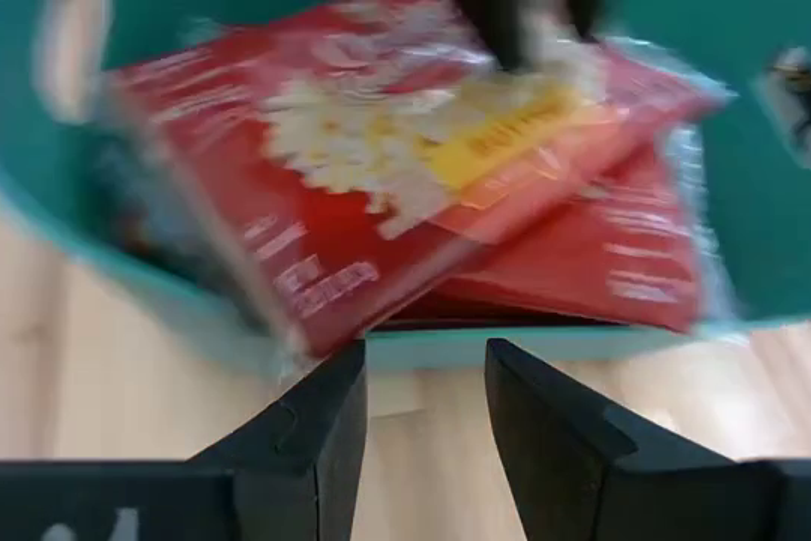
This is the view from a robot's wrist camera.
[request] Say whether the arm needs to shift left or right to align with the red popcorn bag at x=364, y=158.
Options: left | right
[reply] left
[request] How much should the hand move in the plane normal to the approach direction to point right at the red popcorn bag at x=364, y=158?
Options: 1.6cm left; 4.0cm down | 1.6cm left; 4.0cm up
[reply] 1.6cm left; 4.0cm up
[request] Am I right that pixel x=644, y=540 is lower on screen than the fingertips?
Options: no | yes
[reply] yes
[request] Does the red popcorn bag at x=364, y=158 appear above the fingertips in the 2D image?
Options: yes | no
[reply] yes
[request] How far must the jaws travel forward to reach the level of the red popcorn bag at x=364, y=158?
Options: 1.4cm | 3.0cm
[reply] 3.0cm
